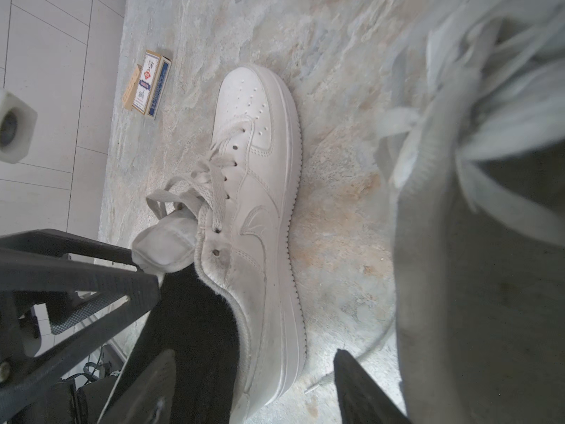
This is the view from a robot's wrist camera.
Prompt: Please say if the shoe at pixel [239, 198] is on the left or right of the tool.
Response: Left

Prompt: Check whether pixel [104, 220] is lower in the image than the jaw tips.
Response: No

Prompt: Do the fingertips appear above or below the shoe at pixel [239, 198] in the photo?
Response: Below

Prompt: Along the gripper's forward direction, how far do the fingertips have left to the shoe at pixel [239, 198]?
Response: 109 mm

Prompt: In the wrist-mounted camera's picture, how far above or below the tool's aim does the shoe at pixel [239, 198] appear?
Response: 23 mm up

